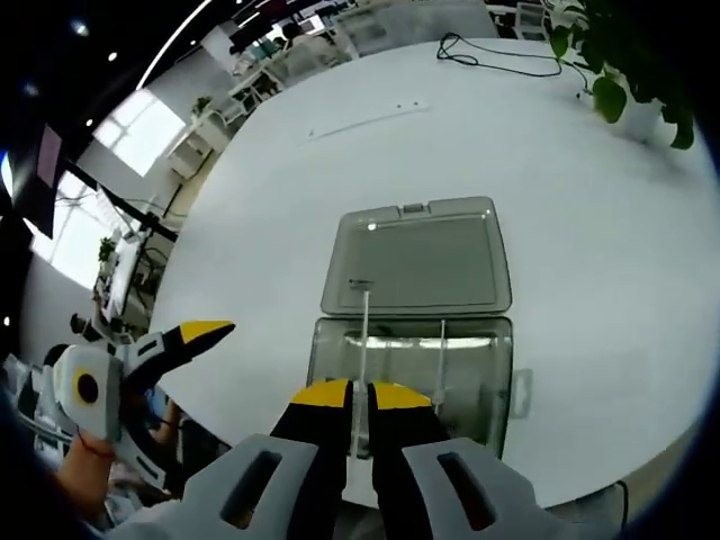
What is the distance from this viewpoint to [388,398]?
0.091 m

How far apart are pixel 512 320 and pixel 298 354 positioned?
221 mm

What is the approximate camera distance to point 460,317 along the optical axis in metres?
0.160

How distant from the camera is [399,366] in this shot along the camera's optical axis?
0.662 feet

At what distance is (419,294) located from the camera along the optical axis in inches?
7.74

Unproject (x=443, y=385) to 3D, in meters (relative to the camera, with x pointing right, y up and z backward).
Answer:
(0.071, -0.094, -0.179)

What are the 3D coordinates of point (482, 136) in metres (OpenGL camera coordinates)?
(0.173, 0.199, -0.266)

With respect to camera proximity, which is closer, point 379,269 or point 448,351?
point 448,351

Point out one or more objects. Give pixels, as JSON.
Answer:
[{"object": "clear divider", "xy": [362, 331]}]

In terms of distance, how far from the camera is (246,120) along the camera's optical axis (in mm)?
802

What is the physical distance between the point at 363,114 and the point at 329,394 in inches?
19.21

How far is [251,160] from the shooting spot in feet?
1.743

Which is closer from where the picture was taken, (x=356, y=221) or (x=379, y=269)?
(x=379, y=269)

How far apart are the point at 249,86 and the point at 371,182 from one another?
11.298ft

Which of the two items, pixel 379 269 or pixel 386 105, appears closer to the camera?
pixel 379 269

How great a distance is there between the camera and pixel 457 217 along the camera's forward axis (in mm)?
212

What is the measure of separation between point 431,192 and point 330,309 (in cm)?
17.8

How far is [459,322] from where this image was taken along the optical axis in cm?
16.3
